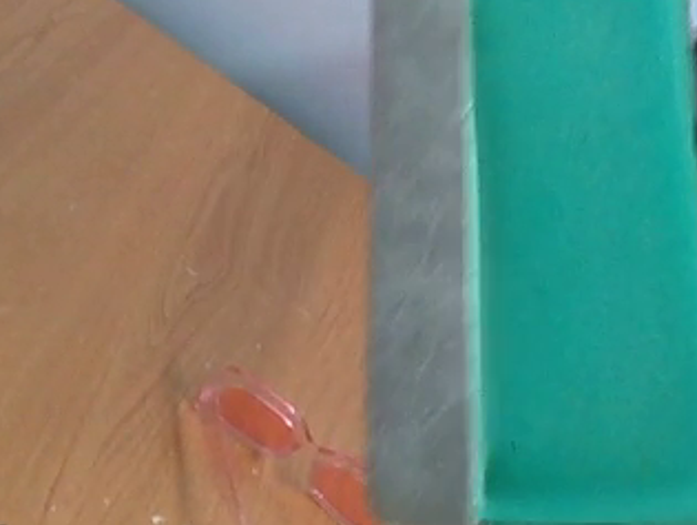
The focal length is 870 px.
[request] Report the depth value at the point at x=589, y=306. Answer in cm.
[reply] 18.8 centimeters
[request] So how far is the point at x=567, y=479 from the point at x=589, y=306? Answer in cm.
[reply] 3.7 centimeters
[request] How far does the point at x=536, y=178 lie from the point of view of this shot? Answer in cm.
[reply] 20.0 centimeters
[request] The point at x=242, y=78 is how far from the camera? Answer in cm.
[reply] 83.0 centimeters
